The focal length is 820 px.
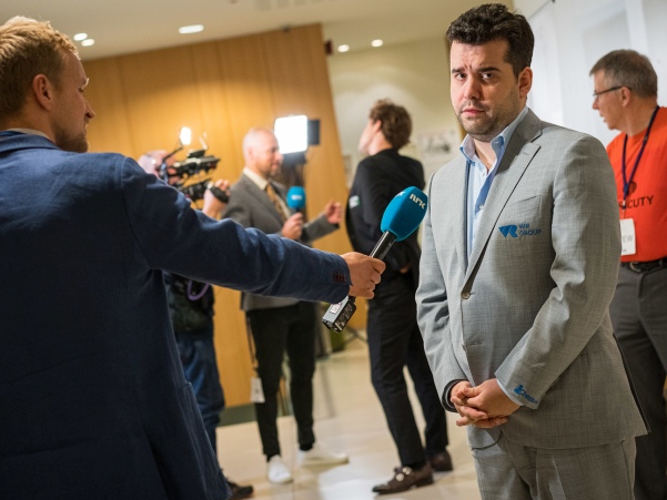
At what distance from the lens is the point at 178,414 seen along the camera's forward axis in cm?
159

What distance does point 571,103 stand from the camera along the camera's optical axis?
4572mm

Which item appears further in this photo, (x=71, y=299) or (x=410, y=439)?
(x=410, y=439)

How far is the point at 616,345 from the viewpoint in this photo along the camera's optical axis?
1.98 metres

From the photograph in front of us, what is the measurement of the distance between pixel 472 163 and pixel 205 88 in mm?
5606

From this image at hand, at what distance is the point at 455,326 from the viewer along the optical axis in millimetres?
2040

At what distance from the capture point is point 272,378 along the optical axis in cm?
455

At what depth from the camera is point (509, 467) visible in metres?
1.95

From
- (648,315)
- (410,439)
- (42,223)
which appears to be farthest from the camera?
(410,439)

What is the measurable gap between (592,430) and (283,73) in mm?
6016

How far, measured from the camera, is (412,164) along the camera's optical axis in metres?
4.28

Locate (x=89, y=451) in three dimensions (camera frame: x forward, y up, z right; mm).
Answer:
(1505, -373, -450)

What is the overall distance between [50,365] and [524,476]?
1.11 metres

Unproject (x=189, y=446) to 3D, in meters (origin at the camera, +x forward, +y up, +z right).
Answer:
(1.60, -0.38, -0.28)

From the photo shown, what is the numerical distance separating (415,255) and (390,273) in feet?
0.51

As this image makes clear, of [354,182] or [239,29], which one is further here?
[239,29]

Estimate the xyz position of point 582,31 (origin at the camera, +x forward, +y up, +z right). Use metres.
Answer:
(4.40, 1.16, 1.32)

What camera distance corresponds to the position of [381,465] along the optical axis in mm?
4546

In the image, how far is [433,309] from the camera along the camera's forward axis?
7.21ft

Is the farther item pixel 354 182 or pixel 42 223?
pixel 354 182

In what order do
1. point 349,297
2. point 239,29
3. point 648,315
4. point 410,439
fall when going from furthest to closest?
point 239,29
point 410,439
point 648,315
point 349,297

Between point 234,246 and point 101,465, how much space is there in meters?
0.48

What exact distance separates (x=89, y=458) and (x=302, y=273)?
55 cm
